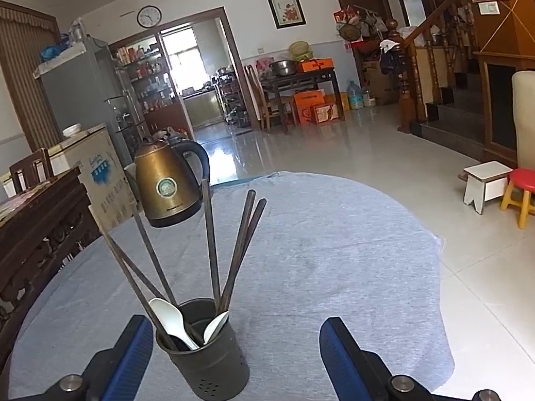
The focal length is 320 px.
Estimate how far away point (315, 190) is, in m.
0.758
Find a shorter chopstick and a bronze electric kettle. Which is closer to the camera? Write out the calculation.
Shorter chopstick: pixel (260, 206), depth ≈ 29.1 cm
Bronze electric kettle: pixel (169, 186), depth ≈ 78.8 cm
Comparison: 29.1 < 78.8
Closer: shorter chopstick
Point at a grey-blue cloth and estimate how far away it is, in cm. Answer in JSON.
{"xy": [335, 246], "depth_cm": 53.7}
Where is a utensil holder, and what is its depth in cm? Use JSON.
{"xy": [217, 372], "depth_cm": 30.8}
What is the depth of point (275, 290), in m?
0.485
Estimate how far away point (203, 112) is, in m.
4.861
